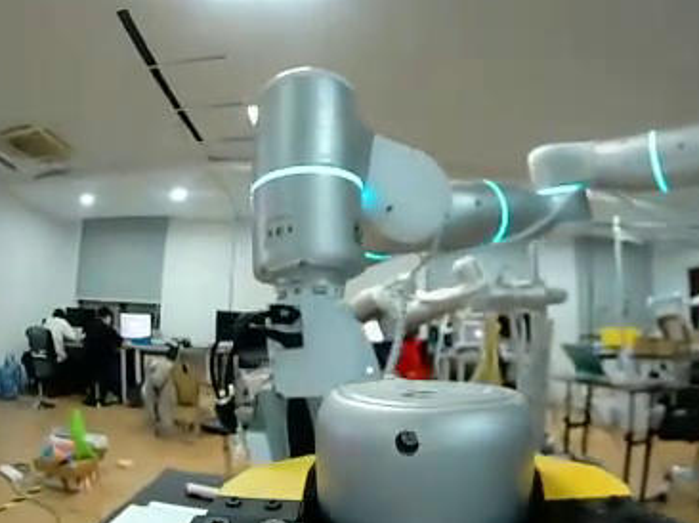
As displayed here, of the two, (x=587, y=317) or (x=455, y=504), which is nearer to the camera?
(x=455, y=504)

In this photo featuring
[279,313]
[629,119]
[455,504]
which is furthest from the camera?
[629,119]

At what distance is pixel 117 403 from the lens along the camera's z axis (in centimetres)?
407.0

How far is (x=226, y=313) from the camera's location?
14.233 ft

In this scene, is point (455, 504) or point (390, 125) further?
point (390, 125)

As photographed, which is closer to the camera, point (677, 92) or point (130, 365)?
point (677, 92)

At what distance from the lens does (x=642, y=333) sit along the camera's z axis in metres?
3.734

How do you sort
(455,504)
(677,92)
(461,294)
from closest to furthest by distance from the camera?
(455,504) < (461,294) < (677,92)

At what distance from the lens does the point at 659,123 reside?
7.875 ft

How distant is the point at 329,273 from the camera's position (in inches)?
12.35

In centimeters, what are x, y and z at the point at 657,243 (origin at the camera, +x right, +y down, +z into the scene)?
(427.8, -32.9, 449.0)

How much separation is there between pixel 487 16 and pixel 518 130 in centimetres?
136.0

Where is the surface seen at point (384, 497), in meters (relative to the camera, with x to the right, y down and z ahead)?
(0.005, 0.044, 0.067)

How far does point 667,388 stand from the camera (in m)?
1.509

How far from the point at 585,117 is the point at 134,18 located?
3211 millimetres

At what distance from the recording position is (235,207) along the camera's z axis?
4743 millimetres

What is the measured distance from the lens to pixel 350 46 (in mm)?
2224

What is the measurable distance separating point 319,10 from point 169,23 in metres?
0.898

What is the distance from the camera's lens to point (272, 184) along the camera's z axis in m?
0.318

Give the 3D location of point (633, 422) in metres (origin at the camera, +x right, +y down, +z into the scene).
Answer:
(1.377, 0.806, 1.530)

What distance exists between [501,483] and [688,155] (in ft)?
1.949

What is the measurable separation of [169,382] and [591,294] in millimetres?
4879

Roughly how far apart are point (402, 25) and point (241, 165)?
2.297 meters
